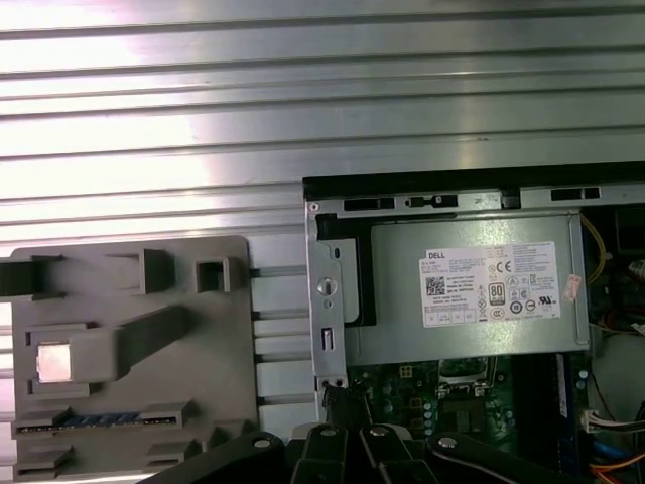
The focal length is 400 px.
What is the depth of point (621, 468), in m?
0.326
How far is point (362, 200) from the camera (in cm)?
21.0
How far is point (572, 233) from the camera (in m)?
0.221
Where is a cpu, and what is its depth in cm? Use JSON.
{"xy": [52, 361], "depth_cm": 34.8}
